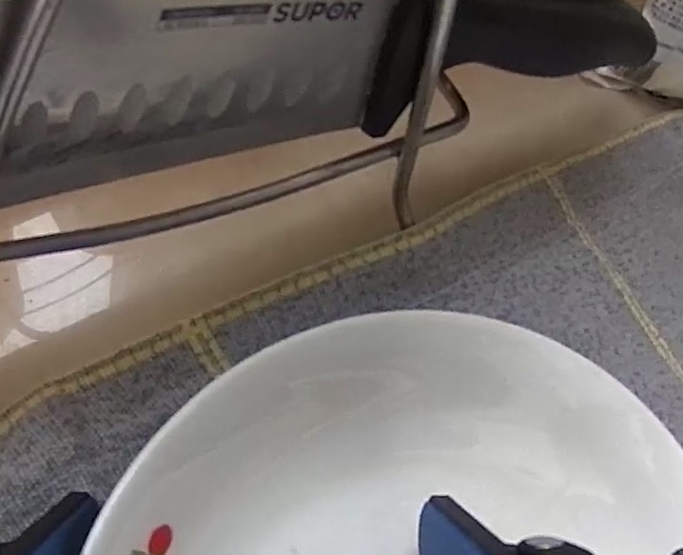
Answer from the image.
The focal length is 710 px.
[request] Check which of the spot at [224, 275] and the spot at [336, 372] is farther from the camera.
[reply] The more distant is the spot at [224, 275].
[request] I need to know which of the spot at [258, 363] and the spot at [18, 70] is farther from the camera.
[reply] The spot at [258, 363], it's more distant.
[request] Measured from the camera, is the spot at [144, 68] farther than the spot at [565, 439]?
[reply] Nope
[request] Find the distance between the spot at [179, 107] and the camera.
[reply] Looks like 136mm.
